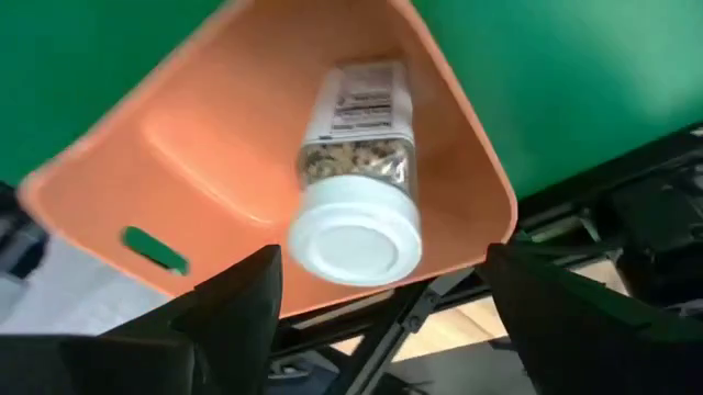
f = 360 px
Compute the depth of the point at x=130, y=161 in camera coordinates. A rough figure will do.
About 0.21 m.
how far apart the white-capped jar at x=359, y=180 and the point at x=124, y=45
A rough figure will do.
About 0.17 m.
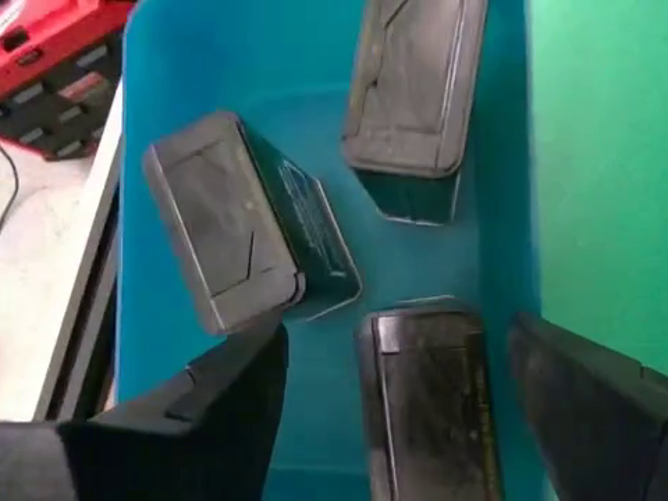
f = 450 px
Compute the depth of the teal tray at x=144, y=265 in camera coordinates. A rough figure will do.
About 0.15 m.
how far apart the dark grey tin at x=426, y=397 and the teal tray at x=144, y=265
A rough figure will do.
About 0.10 m.
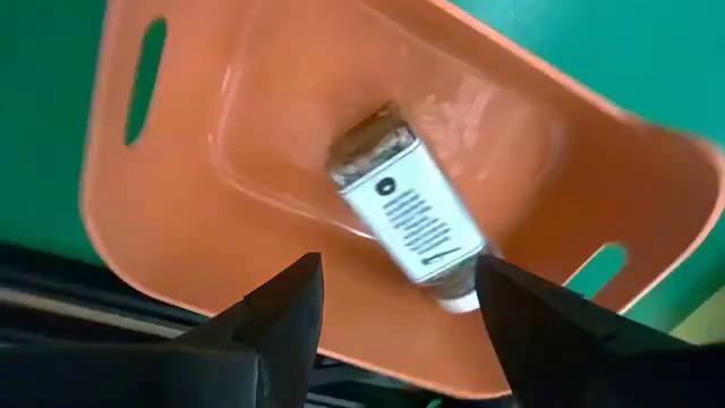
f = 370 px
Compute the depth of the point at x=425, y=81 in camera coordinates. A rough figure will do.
About 0.18 m.
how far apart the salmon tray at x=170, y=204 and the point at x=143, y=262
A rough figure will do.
About 0.03 m.
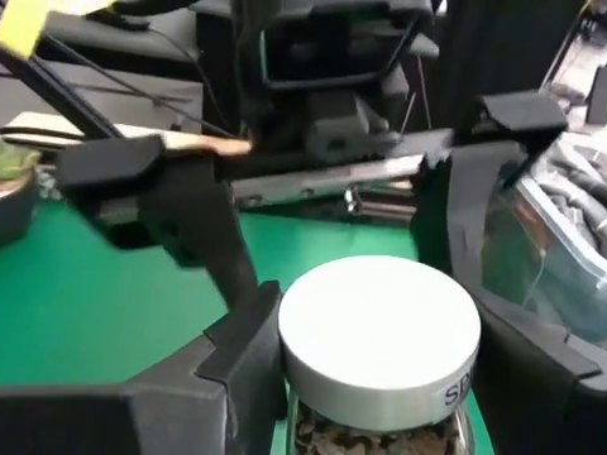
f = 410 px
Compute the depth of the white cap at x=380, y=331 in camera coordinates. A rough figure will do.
About 0.08 m.
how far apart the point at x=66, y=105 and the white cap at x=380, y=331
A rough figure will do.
About 0.43 m.
